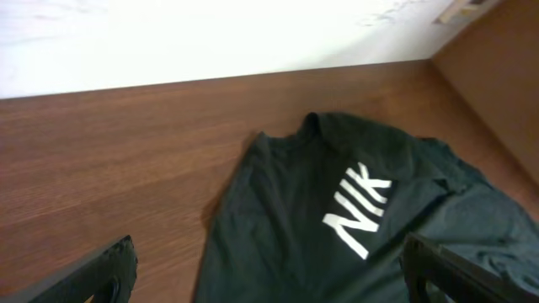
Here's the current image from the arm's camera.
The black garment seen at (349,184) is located 37.4 centimetres from the end effector's fingertips.
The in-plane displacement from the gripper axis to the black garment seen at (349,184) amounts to 12.8 centimetres to the right and 17.2 centimetres down.
